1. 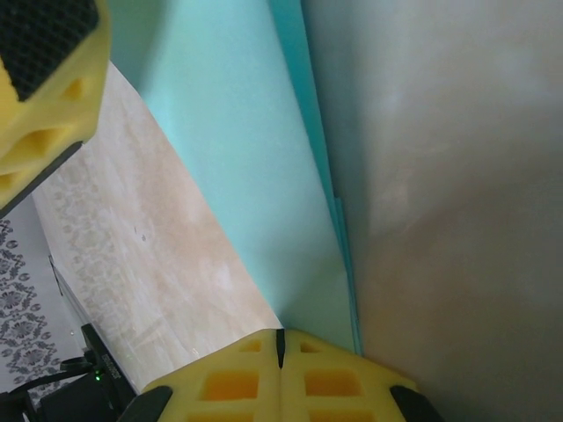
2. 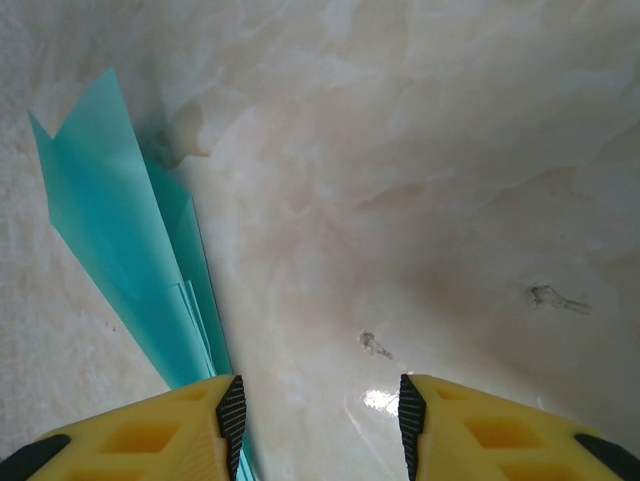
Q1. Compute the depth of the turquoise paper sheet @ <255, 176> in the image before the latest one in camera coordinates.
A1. Around 3.1 inches.

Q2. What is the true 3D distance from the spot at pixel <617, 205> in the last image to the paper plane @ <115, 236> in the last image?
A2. Around 7.3 inches.

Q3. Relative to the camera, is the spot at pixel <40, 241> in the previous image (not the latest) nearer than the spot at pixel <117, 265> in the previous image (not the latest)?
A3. Nope.

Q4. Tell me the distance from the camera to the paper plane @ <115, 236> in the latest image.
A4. Around 7.1 inches.

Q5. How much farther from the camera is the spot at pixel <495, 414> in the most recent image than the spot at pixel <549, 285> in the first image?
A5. 1.0 inches.

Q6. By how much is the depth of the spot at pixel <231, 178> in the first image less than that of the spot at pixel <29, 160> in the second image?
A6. 8.9 inches.

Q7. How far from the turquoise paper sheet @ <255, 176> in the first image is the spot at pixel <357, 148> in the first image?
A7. Around 1.1 inches.

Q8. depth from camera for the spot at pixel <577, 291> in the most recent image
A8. Around 3.6 inches.

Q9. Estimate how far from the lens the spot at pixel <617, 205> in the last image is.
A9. Around 3.4 inches.

